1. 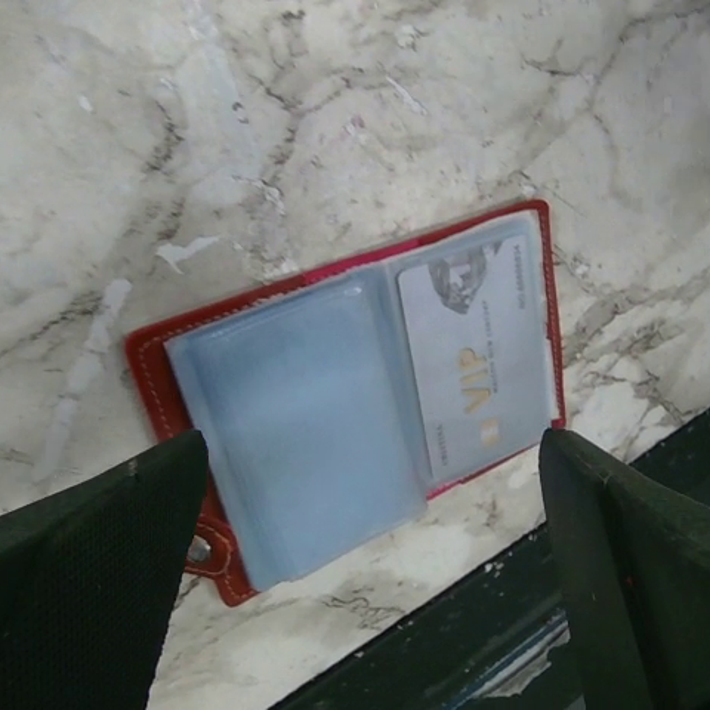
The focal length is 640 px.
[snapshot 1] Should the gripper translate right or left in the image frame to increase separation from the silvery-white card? left
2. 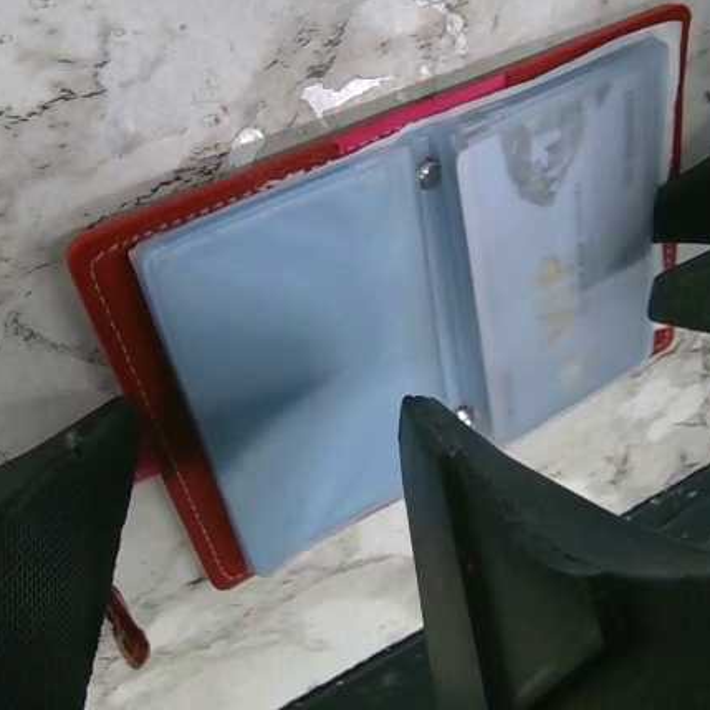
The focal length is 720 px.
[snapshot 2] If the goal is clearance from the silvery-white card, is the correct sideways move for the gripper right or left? left
